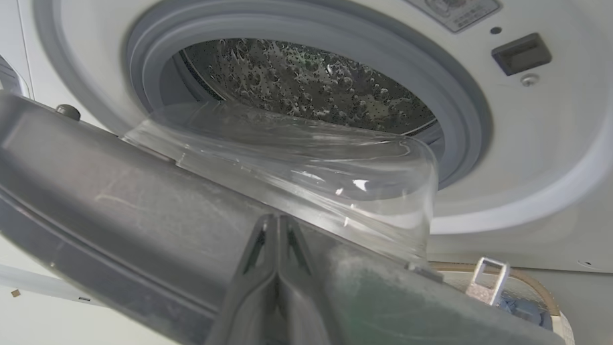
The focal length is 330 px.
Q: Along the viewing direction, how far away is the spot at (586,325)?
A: ~47.0 cm
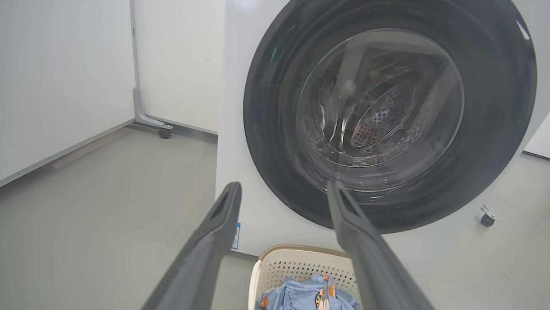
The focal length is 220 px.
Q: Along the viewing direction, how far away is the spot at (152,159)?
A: ~78.5 cm
